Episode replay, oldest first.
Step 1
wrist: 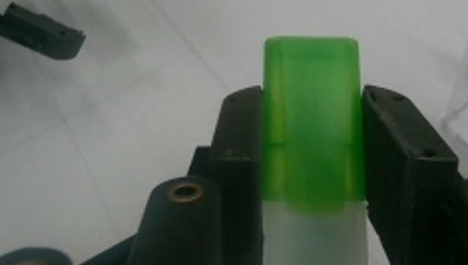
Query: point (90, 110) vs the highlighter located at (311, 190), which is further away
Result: point (90, 110)
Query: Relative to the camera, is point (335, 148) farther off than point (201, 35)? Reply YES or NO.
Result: NO
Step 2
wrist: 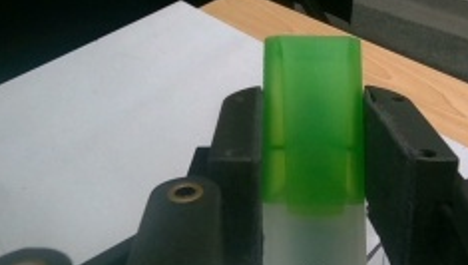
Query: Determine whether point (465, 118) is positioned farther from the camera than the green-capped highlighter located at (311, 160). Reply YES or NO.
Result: YES
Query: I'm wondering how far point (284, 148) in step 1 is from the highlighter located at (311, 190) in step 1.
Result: 1.0 cm
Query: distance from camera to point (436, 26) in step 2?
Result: 171.3 cm
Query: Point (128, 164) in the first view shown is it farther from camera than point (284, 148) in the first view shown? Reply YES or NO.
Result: YES
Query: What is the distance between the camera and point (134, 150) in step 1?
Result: 25.6 cm
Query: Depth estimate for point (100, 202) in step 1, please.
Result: 24.0 cm
